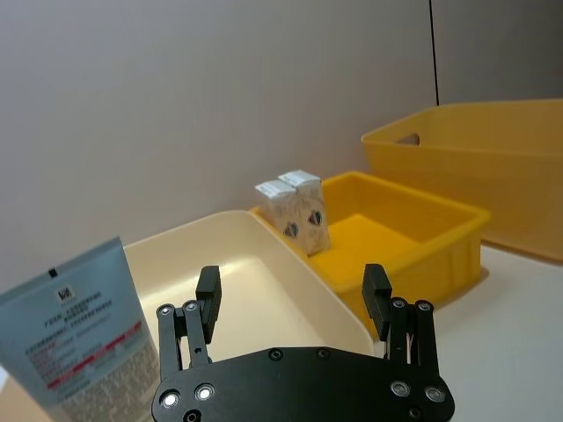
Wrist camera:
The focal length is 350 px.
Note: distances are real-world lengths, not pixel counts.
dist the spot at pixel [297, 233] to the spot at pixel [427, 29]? about 15.3 in
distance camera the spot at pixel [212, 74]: about 17.0 in
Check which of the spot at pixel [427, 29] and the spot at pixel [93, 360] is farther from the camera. the spot at pixel [427, 29]
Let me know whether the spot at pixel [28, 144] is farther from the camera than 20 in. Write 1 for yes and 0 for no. 0
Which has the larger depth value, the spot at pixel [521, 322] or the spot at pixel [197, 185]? the spot at pixel [197, 185]
